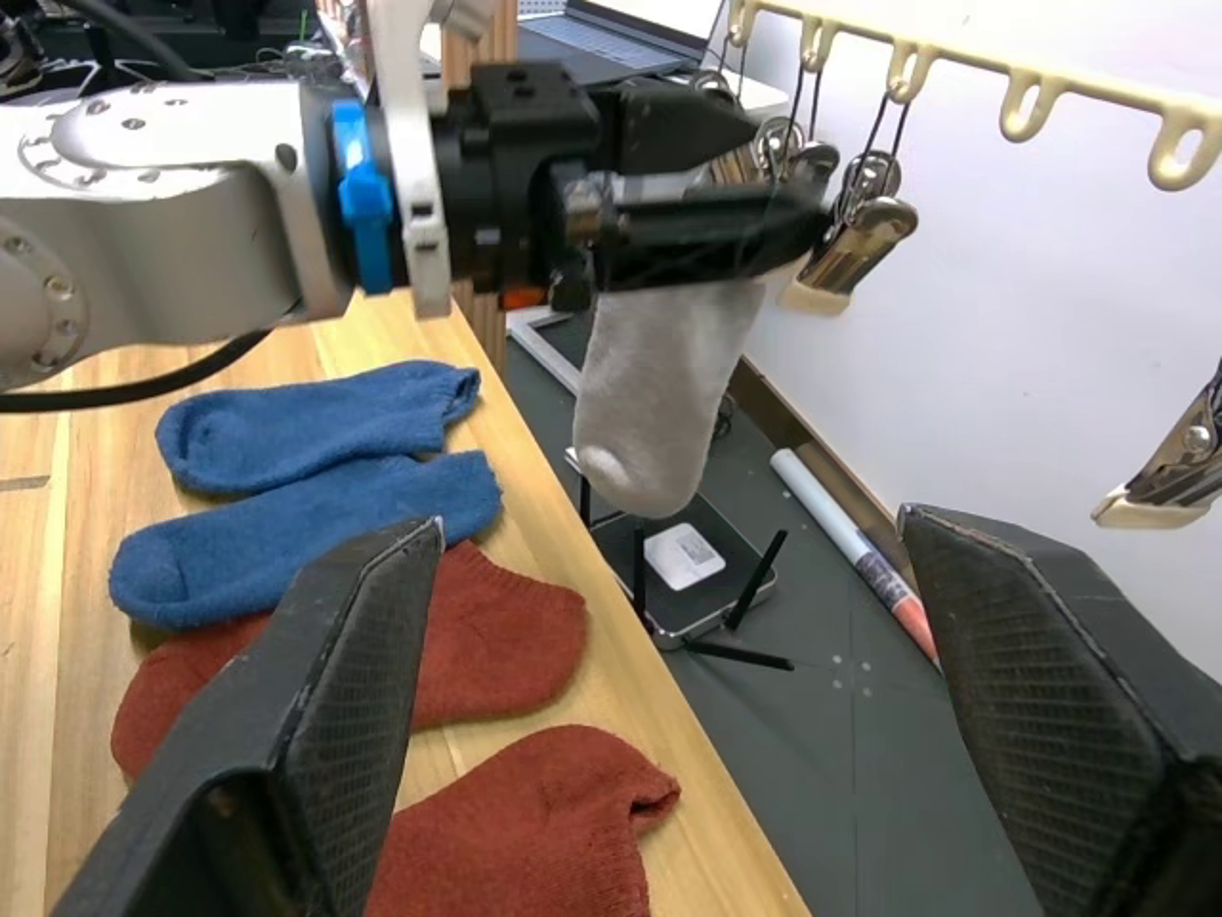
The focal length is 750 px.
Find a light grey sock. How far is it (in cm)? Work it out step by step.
Location: (659, 383)
Endpoints: (587, 351), (719, 402)
Size in pixels = √((719 − 587)² + (402 − 351)²) = 142 px
Real size ≈ 5.4 cm
Distance = focal length × real size / size in pixels = 750 × 5.4 / 142 = 28.5 cm
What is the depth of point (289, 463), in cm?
39.9
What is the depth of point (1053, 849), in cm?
7.1
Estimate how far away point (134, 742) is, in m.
0.271
